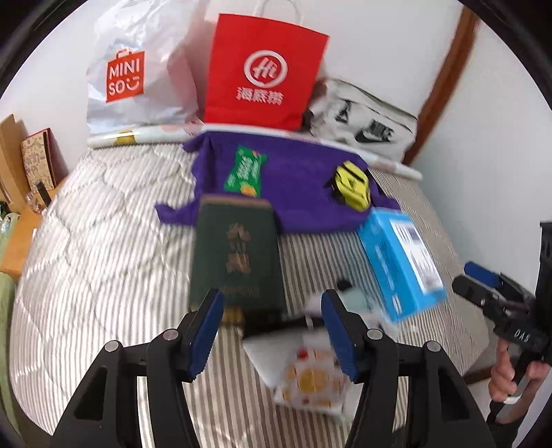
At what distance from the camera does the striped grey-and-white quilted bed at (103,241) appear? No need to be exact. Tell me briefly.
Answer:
Roughly 21 cm.
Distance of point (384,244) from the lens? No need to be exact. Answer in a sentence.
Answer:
It's about 26 cm away.
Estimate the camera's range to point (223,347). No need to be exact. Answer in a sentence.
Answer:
It's 18 cm away.
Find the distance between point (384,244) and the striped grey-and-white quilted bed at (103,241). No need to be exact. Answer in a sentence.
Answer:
I'd say 37 cm.
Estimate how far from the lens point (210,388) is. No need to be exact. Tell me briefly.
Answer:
Maybe 16 cm.
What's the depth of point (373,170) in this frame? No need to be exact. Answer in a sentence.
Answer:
That's 49 cm.
